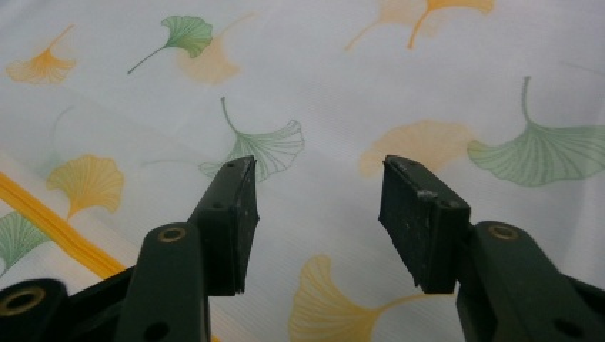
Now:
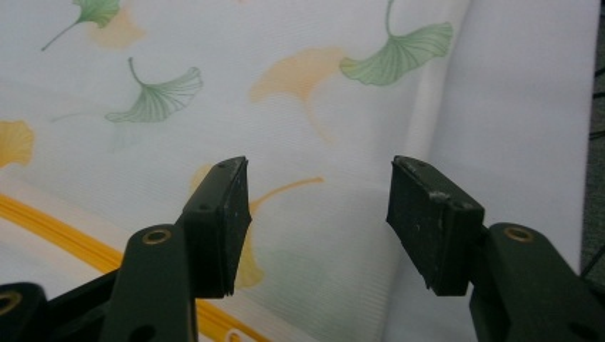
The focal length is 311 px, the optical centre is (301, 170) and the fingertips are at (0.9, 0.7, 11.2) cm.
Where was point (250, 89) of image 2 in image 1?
[359, 158]
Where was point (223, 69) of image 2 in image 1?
[328, 128]
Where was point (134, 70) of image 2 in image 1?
[228, 113]
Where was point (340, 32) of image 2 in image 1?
[466, 106]
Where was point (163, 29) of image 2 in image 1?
[260, 69]
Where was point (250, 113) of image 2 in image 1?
[361, 189]
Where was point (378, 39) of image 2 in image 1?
[514, 123]
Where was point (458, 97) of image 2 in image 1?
out of view
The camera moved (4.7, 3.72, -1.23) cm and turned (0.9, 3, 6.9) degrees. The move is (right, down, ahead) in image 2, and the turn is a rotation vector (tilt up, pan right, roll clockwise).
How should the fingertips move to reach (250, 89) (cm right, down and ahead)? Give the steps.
Match in image 1: (359, 158)
Lens distortion: small
Corrected for the turn = (359, 158) rotated by (-0.9, -3, -6.9) degrees = (341, 157)
Parallax in x = 341 - 250 = 91 px
Pixels from centre = 341 - 301 = 40 px
Depth = (focal length × move right - pixels from centre × move ahead) / parallax = (311 × 4.7 - 40 × (-1.23)) / 91 = (1461.7 - (-49.2)) / 91 = 1510.9 / 91 = 16.6 cm
Right of the camera = (x - centre x) × depth / focal length = (250 - 301) × 16.6 / 311 = -2.7 cm
Down from the camera = (y - centre y) × depth / focal length = (89 - 170) × 16.6 / 311 = -4.3 cm
Offset = (right, down, depth) - fingertips = (-2.7, -4.3, 16.6) - (0.9, 0.7, 11.2) = (-3.6, -5.0, 5.4) cm
If I closed now, would that point be between the fingertips? no
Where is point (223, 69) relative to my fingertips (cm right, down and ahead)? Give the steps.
Match in image 1: (328, 128)
Lens distortion: small
Corrected for the turn = (328, 128) rotated by (-0.9, -3, -6.9) degrees = (307, 131)
Parallax in x = 307 - 223 = 84 px
Pixels from centre = 307 - 301 = 6 px
Depth = (focal length × move right - pixels from centre × move ahead) / parallax = (311 × 4.7 - 6 × (-1.23)) / 84 = (1461.7 - (-7.38)) / 84 = 1469.08 / 84 = 17.5 cm
Right of the camera = (x - centre x) × depth / focal length = (223 - 301) × 17.5 / 311 = -4.4 cm
Down from the camera = (y - centre y) × depth / focal length = (69 - 170) × 17.5 / 311 = -5.7 cm
Offset = (right, down, depth) - fingertips = (-4.4, -5.7, 17.5) - (0.9, 0.7, 11.2) = (-5.3, -6.4, 6.3) cm
If I closed now, would that point be between the fingertips? no
